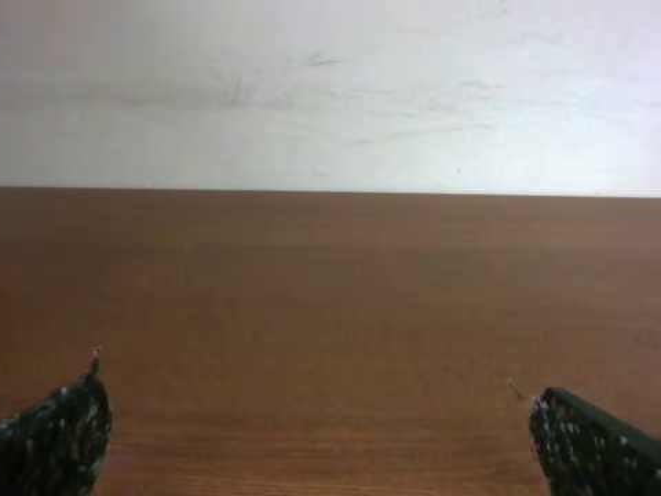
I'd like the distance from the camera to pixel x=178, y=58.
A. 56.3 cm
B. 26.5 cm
A.

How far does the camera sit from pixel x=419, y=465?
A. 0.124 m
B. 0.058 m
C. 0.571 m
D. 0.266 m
D.

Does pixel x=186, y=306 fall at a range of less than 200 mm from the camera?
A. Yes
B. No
B.

